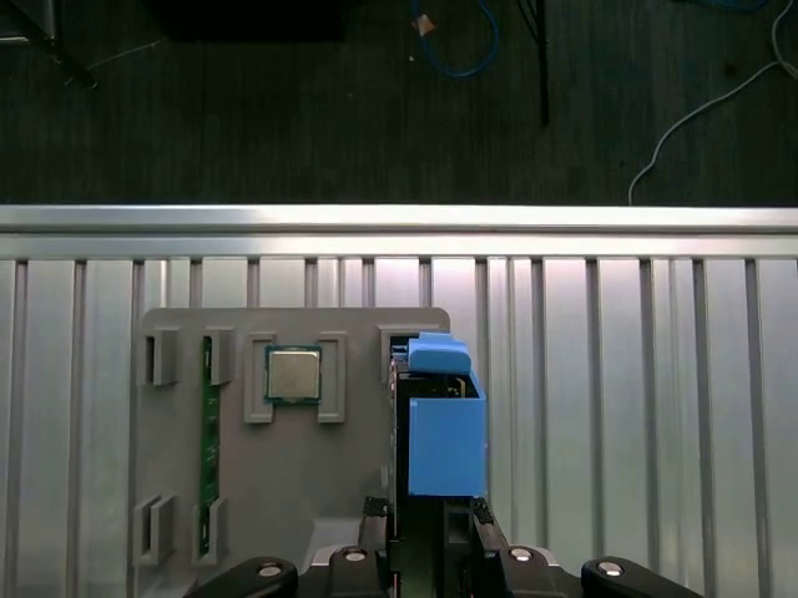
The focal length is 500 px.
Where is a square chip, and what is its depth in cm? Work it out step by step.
Position in the image: (292, 374)
Edges: (293, 348), (293, 401)
Apparent size = 401 - 348 = 53 px
Real size: about 3.4 cm
Distance from the camera = focal length * real size / apparent size = 500 * 3.4 / 53 = 32.1 cm
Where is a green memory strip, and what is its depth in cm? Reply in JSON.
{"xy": [208, 454], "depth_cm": 30.7}
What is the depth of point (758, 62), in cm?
123.3
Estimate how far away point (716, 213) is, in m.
0.353
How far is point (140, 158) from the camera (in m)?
1.148
